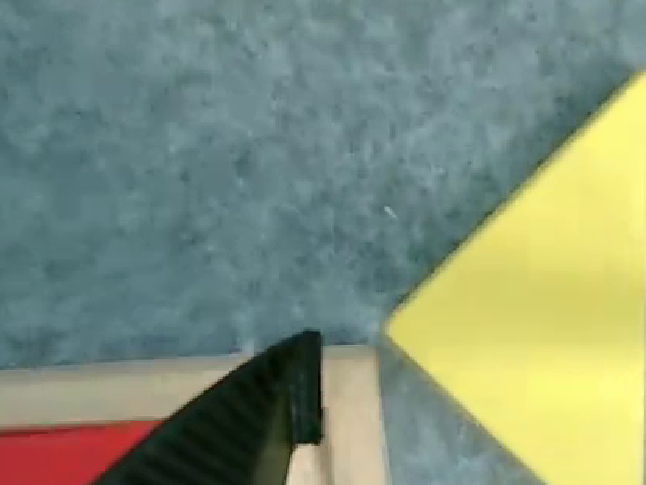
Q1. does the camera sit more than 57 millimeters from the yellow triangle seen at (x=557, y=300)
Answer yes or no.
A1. yes

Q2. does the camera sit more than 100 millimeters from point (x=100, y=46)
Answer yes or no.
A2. yes

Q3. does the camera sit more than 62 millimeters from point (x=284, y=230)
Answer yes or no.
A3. yes

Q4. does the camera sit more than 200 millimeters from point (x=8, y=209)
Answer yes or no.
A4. no

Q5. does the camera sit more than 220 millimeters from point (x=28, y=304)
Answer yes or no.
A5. no

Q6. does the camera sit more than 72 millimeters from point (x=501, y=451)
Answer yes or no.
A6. yes

